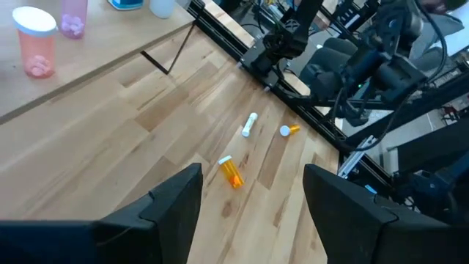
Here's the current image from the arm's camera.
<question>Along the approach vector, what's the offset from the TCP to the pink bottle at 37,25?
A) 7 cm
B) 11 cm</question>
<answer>B)</answer>
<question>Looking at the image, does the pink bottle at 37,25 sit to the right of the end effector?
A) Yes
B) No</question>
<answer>B)</answer>
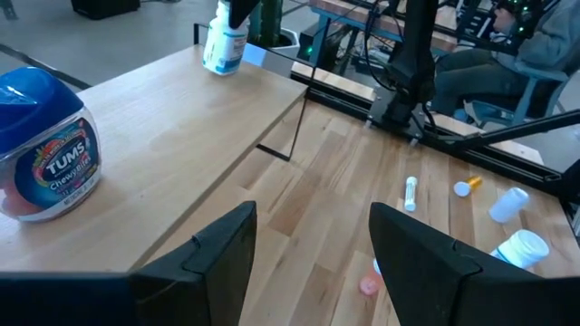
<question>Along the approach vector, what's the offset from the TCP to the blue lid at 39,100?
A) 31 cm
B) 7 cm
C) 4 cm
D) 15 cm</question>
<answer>B)</answer>
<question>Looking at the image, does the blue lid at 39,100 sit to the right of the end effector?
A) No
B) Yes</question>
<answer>A)</answer>
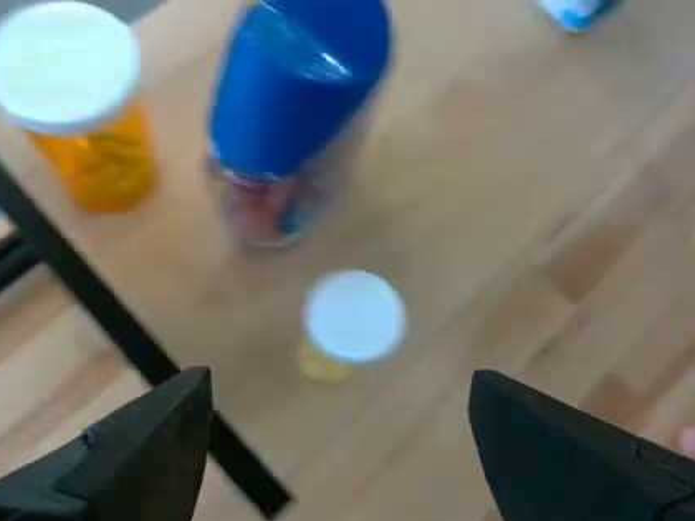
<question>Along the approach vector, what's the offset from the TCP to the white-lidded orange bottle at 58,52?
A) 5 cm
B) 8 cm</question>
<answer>B)</answer>
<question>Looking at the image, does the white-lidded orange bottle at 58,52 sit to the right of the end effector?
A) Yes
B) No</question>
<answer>B)</answer>
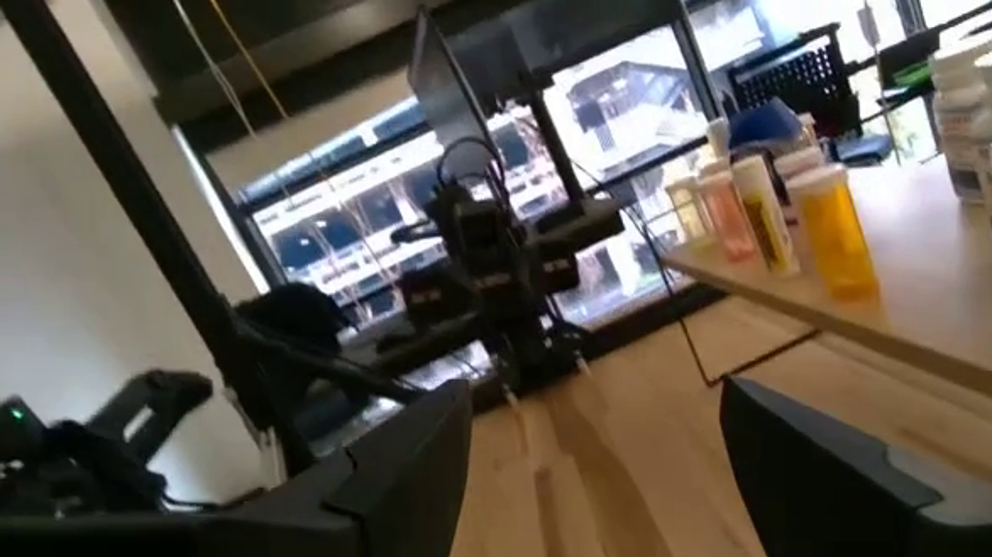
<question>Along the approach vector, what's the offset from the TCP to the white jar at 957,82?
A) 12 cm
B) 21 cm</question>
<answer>B)</answer>
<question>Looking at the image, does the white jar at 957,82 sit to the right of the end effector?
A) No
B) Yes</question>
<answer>B)</answer>
